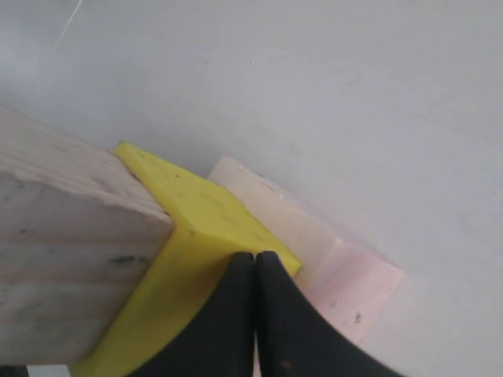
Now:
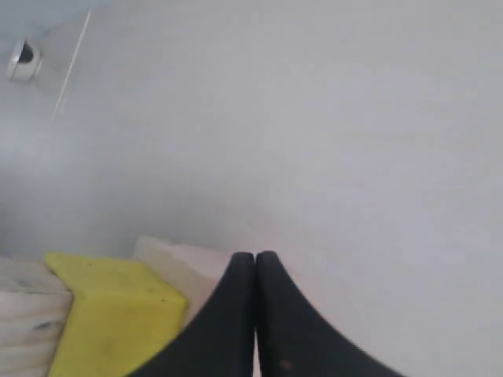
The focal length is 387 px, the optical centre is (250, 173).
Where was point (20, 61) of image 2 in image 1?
out of view
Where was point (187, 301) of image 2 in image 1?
[300, 262]
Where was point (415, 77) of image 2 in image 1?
out of view
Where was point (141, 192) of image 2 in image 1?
[182, 122]
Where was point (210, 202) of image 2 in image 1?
[281, 145]
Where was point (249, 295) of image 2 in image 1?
on the gripper
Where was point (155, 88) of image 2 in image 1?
[216, 2]
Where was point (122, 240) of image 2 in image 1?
hidden
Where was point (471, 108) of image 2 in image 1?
out of view
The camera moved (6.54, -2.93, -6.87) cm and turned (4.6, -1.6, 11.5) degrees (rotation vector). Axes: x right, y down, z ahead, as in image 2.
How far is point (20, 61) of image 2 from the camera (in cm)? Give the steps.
In image 1: out of view, so can't triangulate
Depth by eye ≈ 97.8 cm
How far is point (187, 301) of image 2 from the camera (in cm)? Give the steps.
In image 1: (300, 262)
Lens distortion: small
Corrected for the turn = (300, 262) rotated by (-4.6, 1.6, -11.5) degrees = (332, 282)
Shift in x = 332 - 187 = 145 px
Pixels from centre = 332 - 250 = 82 px
Depth = (focal length · move right - pixels from centre · move ahead) / shift = (387 · 6.54 - 82 · (-6.87)) / 145 = (2530.98 - (-563.34)) / 145 = 3094.32 / 145 = 21.3 cm
